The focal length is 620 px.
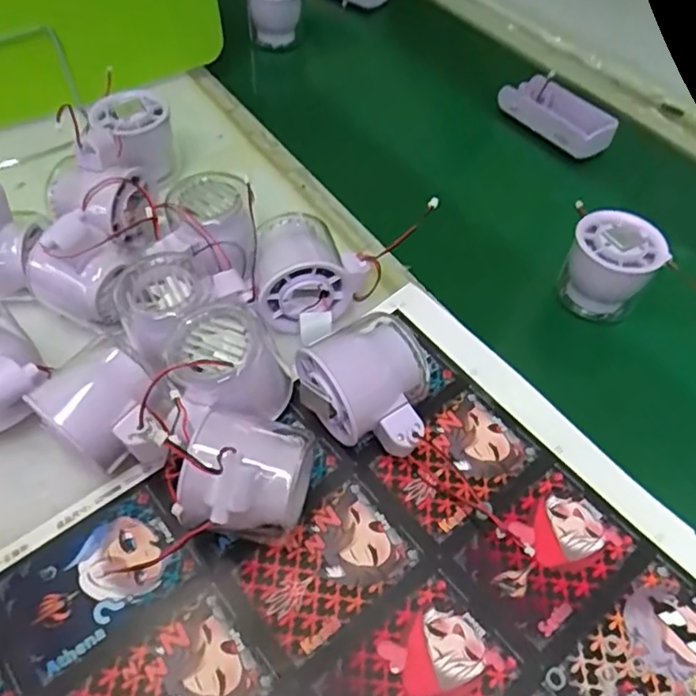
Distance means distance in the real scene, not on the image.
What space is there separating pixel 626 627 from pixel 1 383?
1.089ft

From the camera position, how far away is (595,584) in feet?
1.02

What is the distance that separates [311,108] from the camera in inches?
31.34

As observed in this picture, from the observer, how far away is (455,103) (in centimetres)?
83.2

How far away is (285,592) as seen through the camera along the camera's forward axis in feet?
1.01

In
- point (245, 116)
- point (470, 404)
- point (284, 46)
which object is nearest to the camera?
point (470, 404)

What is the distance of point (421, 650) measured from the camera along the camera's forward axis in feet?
0.96

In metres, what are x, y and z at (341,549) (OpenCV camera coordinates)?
(-0.003, 0.105, 0.320)

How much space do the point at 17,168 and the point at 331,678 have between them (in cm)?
47.6

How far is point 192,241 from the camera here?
403 mm

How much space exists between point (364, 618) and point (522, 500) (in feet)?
0.35

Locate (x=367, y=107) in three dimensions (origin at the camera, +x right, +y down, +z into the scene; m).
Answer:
(0.026, -0.320, 0.819)

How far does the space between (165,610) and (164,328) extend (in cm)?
14.7

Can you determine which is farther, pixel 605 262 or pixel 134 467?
pixel 605 262

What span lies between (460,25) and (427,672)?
74.4 cm

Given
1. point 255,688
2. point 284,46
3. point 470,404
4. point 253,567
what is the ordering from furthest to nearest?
point 284,46
point 470,404
point 253,567
point 255,688

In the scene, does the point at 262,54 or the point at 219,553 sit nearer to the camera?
the point at 219,553

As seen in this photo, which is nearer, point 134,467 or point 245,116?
point 134,467

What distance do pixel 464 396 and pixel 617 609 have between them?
0.14 m

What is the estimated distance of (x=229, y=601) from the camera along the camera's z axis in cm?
30.3

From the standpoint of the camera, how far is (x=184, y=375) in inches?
12.67

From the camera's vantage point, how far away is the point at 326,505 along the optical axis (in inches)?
13.12

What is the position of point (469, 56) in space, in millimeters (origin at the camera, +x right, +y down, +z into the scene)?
(156, -374, 790)
